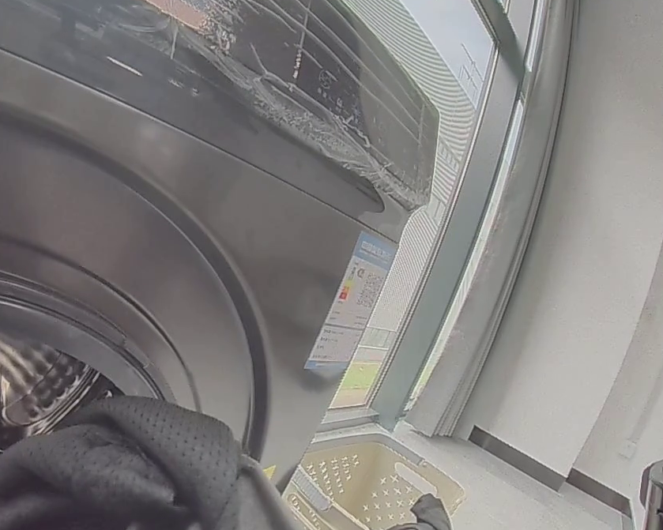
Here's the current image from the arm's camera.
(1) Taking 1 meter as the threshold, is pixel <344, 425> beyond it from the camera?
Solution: Yes.
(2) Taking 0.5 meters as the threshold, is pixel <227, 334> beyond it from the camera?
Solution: No.
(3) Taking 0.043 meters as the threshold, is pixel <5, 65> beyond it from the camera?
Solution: Yes.
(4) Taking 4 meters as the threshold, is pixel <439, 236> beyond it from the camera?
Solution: No.
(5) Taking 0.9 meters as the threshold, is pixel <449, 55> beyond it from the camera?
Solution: Yes.
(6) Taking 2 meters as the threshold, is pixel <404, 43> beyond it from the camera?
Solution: No.
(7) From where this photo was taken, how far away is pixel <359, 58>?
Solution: 0.25 meters.
